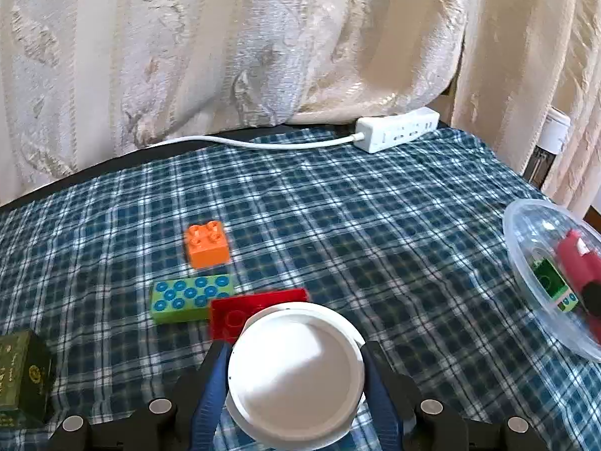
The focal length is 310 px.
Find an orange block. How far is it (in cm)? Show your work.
Position in the image: (205, 242)
Opposite edges: (186, 248), (226, 240)
Size in the image = √((226 - 186)² + (248 - 240)²) = 41 px
Physical size ≈ 3.2 cm
Depth = focal length × physical size / size in the image = 310 × 3.2 / 41 = 24.2 cm
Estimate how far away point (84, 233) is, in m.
0.269
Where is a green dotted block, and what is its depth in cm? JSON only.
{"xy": [177, 301], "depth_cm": 20.2}
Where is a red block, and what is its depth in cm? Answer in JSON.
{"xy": [230, 314], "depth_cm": 18.9}
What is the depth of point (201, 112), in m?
0.372
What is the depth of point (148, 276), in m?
0.234
